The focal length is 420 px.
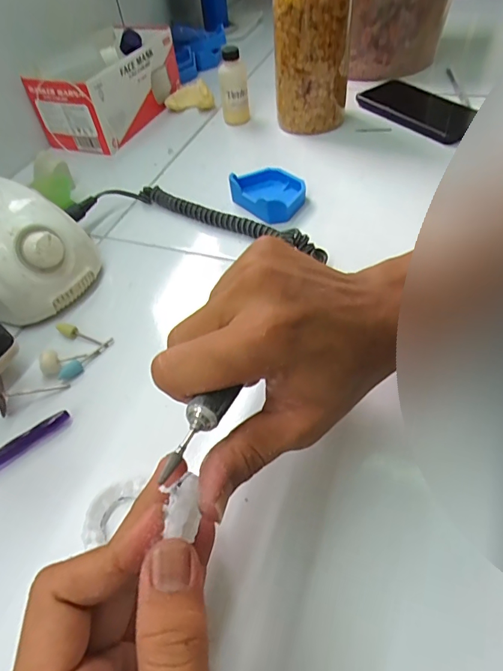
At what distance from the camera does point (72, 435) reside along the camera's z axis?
299 millimetres

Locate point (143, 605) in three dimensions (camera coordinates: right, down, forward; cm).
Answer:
(-3.7, 9.4, 14.7)

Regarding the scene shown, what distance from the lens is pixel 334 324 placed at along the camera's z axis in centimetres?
19.7

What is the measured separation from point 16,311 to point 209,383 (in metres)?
0.24

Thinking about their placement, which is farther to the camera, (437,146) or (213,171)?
(213,171)

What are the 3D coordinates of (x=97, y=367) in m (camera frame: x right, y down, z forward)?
(-0.121, 0.025, 0.332)

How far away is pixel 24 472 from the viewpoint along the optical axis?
28.1cm

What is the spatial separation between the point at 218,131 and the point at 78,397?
43.8cm

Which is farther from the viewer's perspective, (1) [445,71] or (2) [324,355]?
(1) [445,71]

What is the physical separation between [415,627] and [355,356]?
0.479 ft

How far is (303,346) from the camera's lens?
186mm

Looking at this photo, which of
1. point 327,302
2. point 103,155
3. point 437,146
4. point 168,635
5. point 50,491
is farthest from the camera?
point 103,155

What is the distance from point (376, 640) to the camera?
215 millimetres

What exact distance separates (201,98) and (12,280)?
0.42 meters

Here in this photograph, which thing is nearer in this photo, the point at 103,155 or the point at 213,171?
the point at 103,155

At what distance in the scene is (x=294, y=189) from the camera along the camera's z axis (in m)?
0.45

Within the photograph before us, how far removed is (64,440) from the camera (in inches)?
11.65

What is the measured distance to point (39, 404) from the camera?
312mm

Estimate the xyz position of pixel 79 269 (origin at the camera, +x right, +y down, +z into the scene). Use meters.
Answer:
(-0.149, -0.058, 0.367)

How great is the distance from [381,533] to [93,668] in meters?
0.16

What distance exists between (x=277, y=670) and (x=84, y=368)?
234 millimetres

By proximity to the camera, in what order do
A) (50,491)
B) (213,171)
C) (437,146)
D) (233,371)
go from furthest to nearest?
1. (213,171)
2. (437,146)
3. (50,491)
4. (233,371)

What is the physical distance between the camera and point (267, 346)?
0.586 feet
